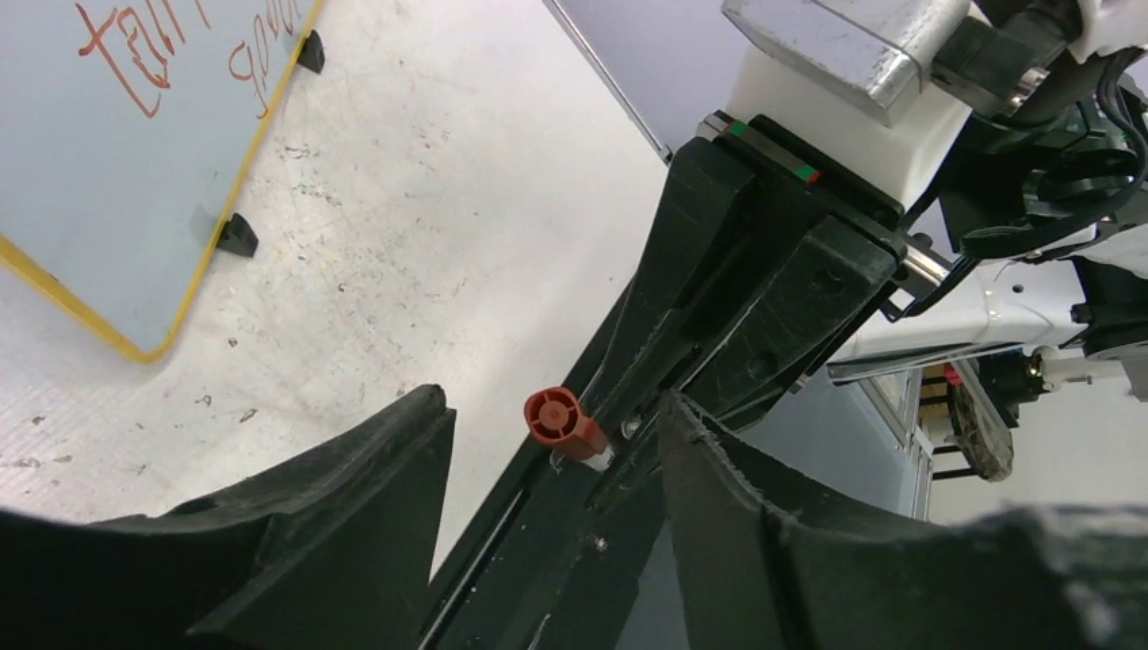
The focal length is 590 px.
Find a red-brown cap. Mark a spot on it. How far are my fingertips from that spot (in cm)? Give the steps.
Where the fingertips would meet: at (550, 399), depth ≈ 14.9 cm
Red-brown cap: at (563, 429), depth ≈ 15.7 cm
Forward = object depth - fingertip depth = 15.7 - 14.9 = 0.8 cm
Right of the fingertips ≈ 0.3 cm
Down from the fingertips ≈ 0.9 cm
Straight-line distance = √(forward² + right² + down²) = √(0.8² + 0.3² + 0.9²) = 1.2 cm
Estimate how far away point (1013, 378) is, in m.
1.232
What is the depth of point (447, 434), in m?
0.143
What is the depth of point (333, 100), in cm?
43.0
